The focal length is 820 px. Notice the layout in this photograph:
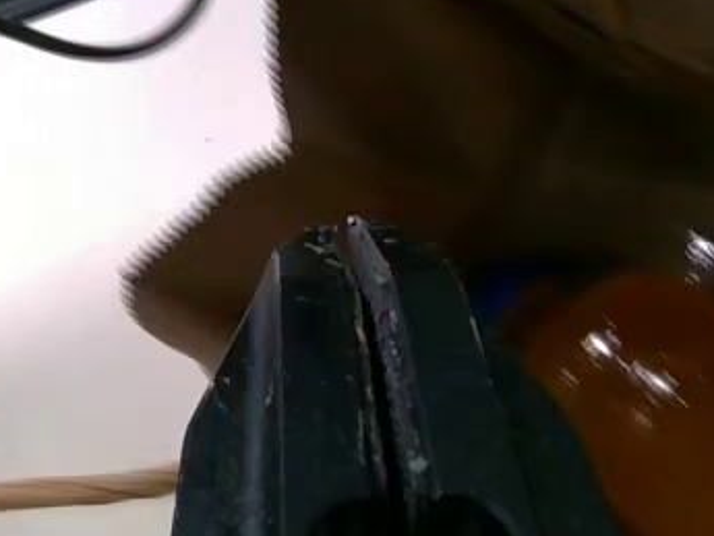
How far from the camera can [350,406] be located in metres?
0.07

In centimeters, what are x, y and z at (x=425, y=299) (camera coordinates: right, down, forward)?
(0.6, 0.3, 7.4)

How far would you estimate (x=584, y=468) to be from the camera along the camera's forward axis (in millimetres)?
66

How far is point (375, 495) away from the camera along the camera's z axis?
62 mm

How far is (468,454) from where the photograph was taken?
0.06 metres

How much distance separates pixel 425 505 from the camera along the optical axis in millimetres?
61

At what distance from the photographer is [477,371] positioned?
2.70 inches

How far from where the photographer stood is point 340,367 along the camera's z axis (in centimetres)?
6.8

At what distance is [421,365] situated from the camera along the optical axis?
6.8cm

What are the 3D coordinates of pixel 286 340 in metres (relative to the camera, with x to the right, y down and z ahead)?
(-0.006, 0.006, 0.070)

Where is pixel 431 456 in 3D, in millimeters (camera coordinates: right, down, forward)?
(5, 13, 62)

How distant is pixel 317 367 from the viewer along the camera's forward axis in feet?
0.22
